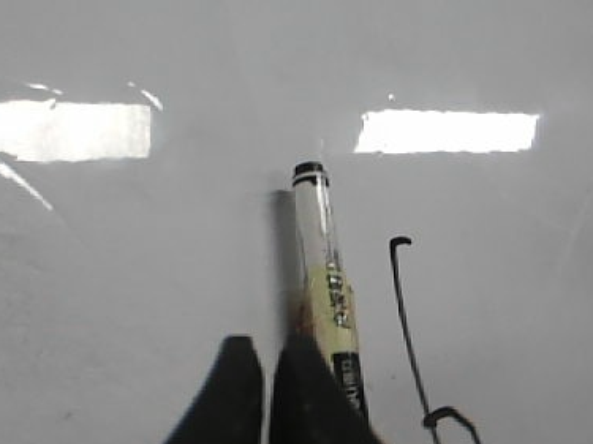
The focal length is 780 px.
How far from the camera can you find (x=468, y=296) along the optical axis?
370 millimetres

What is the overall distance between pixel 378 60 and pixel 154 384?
0.210 metres

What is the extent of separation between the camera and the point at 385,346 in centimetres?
32.8

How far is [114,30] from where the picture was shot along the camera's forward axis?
0.299 metres

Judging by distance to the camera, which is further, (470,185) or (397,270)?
(470,185)

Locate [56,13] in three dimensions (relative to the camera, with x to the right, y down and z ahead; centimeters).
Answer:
(-9.0, -7.8, 28.6)

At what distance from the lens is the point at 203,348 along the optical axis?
0.277 meters

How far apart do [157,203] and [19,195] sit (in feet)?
0.165

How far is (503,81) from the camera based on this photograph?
461mm

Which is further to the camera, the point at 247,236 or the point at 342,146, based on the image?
the point at 342,146

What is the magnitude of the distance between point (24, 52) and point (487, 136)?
0.256 metres

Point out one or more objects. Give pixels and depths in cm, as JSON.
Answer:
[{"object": "marker", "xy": [321, 264], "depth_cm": 30.8}]

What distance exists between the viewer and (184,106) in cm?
30.8

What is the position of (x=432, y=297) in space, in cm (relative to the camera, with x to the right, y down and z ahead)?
(6.1, 3.4, 35.4)

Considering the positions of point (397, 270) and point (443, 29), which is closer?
point (397, 270)

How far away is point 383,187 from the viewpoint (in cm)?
36.1

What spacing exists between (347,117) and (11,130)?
0.523 ft

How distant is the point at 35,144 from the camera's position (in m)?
0.264
